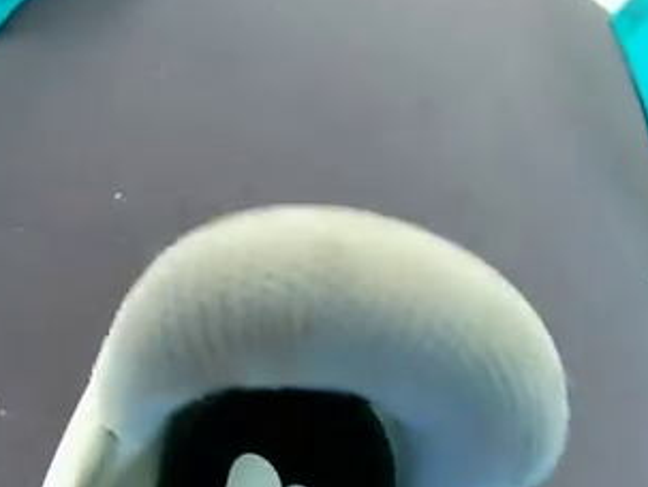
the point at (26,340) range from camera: 12.3cm
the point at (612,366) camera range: 17.9cm
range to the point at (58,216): 14.3cm
